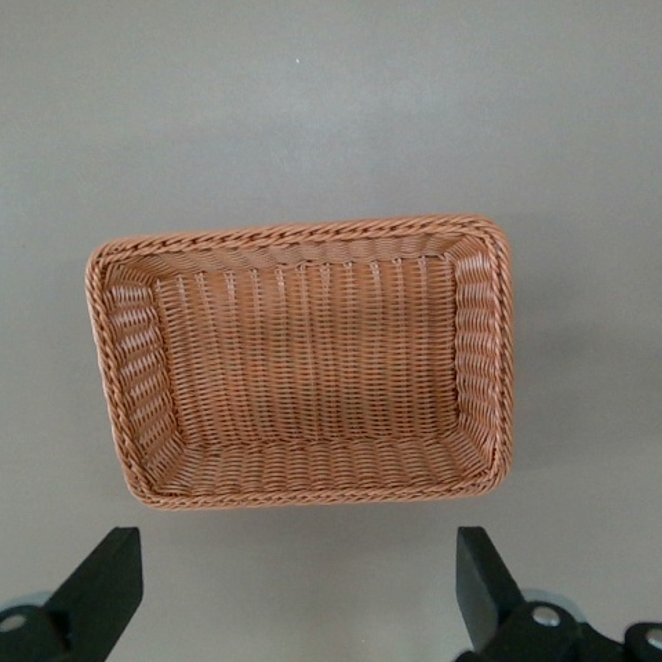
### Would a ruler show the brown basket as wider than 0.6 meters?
no

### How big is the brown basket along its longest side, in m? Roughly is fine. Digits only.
0.34

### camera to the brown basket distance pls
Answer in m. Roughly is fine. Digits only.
0.50

